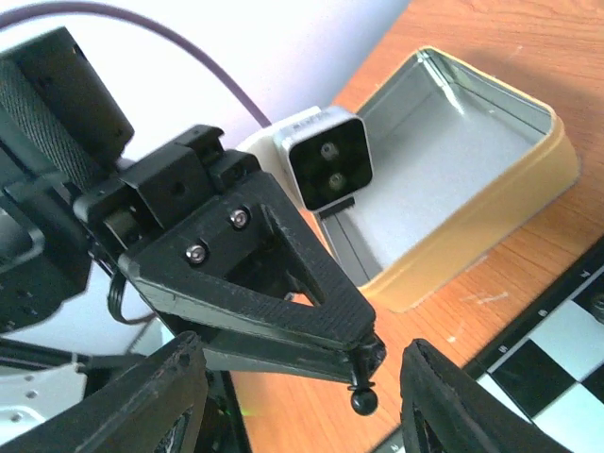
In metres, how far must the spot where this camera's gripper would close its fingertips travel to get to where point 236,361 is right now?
0.05

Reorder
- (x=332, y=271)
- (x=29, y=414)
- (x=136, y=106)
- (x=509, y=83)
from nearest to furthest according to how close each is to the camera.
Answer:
(x=332, y=271)
(x=29, y=414)
(x=509, y=83)
(x=136, y=106)

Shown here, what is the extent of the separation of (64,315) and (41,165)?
1.870 feet

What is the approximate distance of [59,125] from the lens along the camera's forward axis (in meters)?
0.16

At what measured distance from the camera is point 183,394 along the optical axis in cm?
8.1

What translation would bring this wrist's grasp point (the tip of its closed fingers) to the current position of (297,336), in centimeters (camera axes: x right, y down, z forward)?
(-0.3, 0.0, 1.4)

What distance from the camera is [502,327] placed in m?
0.24

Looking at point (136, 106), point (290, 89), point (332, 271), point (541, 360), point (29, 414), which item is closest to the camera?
point (332, 271)

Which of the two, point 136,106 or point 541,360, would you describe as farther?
point 136,106

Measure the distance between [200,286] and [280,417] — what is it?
0.908 ft

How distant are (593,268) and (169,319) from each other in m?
0.23

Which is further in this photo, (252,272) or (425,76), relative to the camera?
(425,76)

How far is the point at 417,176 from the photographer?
356mm

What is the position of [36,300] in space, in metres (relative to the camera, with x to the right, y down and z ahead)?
(-0.143, 0.041, 0.197)

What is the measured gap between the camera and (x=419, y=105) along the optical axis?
1.280 feet

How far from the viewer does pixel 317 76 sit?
22.68 inches

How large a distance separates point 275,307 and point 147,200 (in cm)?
6.0

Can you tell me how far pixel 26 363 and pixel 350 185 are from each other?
25.28 inches

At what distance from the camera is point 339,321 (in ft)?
0.35

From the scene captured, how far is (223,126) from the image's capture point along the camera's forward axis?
0.56 meters

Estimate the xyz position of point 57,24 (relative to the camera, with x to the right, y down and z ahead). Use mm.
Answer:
(-292, -240, 436)

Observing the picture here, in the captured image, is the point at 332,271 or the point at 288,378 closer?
the point at 332,271

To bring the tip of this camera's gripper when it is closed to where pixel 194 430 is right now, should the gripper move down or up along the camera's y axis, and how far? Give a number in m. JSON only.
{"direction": "down", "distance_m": 0.017}

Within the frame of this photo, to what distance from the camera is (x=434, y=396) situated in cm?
7.2

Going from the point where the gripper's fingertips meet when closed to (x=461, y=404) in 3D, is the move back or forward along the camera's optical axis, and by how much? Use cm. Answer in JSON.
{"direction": "back", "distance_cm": 3.5}

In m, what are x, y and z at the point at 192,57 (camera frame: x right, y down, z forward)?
(-0.149, -0.230, 0.503)

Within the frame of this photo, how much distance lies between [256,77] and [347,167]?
0.41m
